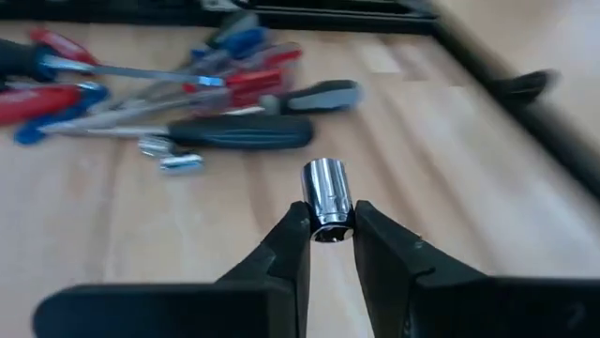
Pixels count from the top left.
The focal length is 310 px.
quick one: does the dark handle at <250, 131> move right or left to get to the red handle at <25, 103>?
Left

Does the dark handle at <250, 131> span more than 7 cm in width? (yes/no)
No

